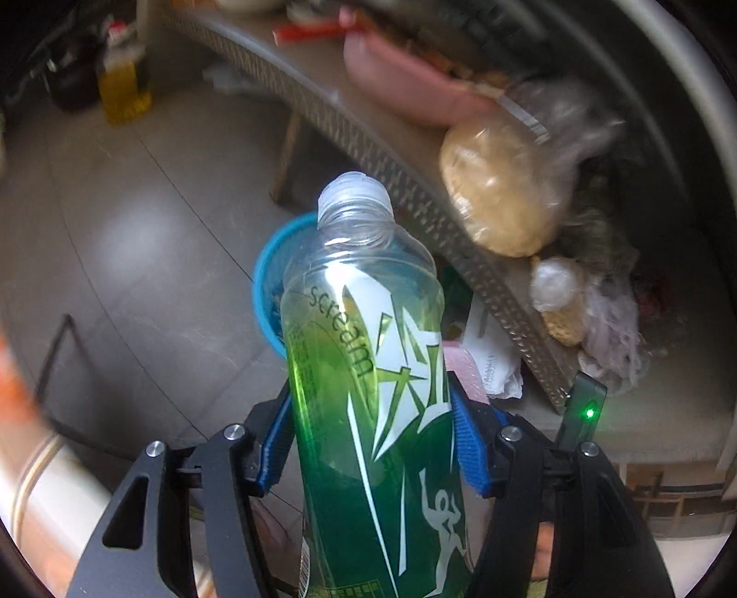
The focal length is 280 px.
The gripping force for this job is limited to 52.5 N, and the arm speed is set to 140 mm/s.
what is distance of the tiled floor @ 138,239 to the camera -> 45.1cm
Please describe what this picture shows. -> A wide-angle view shows a gripper with a green-labelled plastic bottle between its jaws, above a grey tiled floor and beside a cluttered table bearing a pink container and plastic bags.
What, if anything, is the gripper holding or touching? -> The gripper is holding a plastic bottle with a green label.
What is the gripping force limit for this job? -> The gripping force limit is 52.5 N.
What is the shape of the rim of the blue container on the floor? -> Round
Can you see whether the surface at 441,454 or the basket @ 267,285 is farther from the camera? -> the basket @ 267,285
